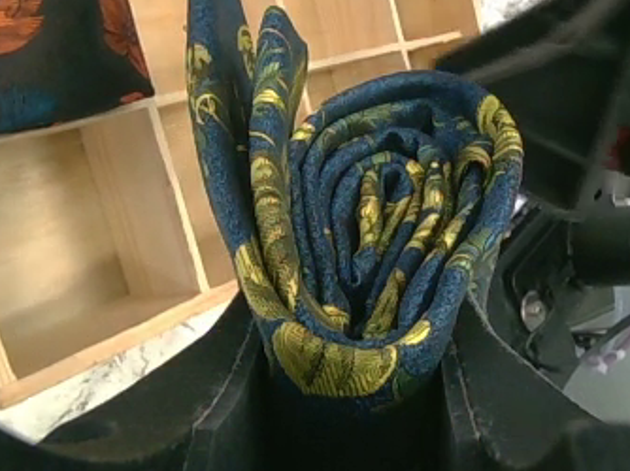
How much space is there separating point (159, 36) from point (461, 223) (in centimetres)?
24.8

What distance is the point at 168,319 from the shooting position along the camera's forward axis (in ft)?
0.90

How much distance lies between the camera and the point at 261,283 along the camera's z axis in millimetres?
111

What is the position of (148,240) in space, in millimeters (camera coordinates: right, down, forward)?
(-64, 2, 296)

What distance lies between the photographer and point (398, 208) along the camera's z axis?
0.12 meters

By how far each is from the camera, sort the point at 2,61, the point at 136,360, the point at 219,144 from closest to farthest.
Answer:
the point at 219,144
the point at 2,61
the point at 136,360

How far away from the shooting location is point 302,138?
132mm

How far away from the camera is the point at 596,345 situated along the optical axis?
593 mm

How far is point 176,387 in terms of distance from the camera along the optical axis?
0.289 feet

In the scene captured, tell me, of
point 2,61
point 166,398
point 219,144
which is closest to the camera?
point 166,398

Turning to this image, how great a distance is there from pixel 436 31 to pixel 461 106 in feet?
1.03

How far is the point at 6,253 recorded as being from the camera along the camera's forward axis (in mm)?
289

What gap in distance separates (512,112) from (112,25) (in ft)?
0.45

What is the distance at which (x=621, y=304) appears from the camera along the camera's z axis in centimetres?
63.1

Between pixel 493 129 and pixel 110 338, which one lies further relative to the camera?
pixel 110 338

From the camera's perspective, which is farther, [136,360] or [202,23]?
[136,360]

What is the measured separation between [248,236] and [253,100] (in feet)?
0.08

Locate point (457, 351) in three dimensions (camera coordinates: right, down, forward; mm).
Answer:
(20, 16, 103)

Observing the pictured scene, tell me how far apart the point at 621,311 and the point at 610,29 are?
46.2 centimetres

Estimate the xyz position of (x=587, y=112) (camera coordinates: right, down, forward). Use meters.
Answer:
(0.093, -0.042, 0.243)

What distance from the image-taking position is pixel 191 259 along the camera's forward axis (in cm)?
27.9

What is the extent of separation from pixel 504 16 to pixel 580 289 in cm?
22.3
